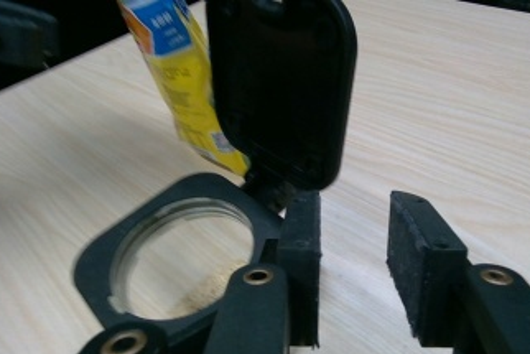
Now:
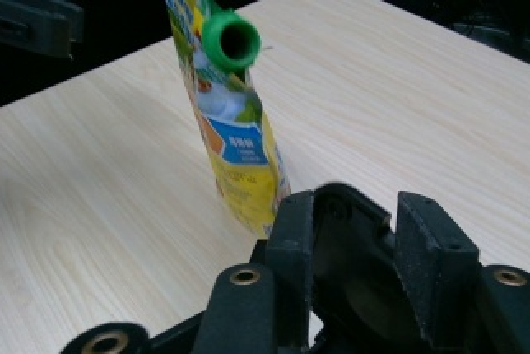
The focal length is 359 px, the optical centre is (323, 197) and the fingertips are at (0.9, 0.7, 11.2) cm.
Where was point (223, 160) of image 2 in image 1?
[156, 58]
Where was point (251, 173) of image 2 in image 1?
[183, 64]
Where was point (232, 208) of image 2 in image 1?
[182, 128]
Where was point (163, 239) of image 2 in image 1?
[126, 180]
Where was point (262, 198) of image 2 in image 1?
[200, 93]
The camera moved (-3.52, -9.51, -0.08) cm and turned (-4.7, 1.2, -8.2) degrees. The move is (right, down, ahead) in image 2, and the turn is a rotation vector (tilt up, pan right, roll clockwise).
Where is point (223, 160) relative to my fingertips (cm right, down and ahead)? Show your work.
Same point in image 1: (156, 58)
Lens distortion: small
With the camera's turn undone = (156, 58) rotated by (4.7, -1.2, 8.2) degrees = (165, -3)
Disparity in y = -3 - 160 = -163 px
Pixels from centre = -3 - 197 = -200 px
Depth = (focal length × move down - pixels from centre × move ahead) / disparity = (359 × (-9.51) - (-200) × (-0.08)) / (-163) = (-3414.09 - 16) / (-163) = -3430.09 / (-163) = 21.0 cm
Right of the camera = (x - centre x) × depth / focal length = (223 - 323) × 21.0 / 359 = -5.8 cm
Down from the camera = (y - centre y) × depth / focal length = (160 - 197) × 21.0 / 359 = -2.2 cm
From the fingertips = (right, down, depth) - fingertips = (-5.8, -2.2, 21.0) - (0.9, 0.7, 11.2) = (-6.7, -2.9, 9.8) cm
Between the fingers? no
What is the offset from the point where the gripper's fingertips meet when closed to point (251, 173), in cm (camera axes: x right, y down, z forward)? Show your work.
Same point in image 1: (183, 64)
Lens distortion: small
With the camera's turn undone = (183, 64) rotated by (4.7, -1.2, 8.2) degrees = (192, 8)
Disparity in y = 8 - 173 = -165 px
Pixels from centre = 8 - 197 = -189 px
Depth = (focal length × move down - pixels from centre × move ahead) / disparity = (359 × (-9.51) - (-189) × (-0.08)) / (-165) = (-3414.09 - 15.12) / (-165) = -3429.21 / (-165) = 20.8 cm
Right of the camera = (x - centre x) × depth / focal length = (251 - 323) × 20.8 / 359 = -4.2 cm
Down from the camera = (y - centre y) × depth / focal length = (173 - 197) × 20.8 / 359 = -1.4 cm
From the fingertips = (right, down, depth) - fingertips = (-4.2, -1.4, 20.8) - (0.9, 0.7, 11.2) = (-5.1, -2.1, 9.6) cm
Between the fingers? no
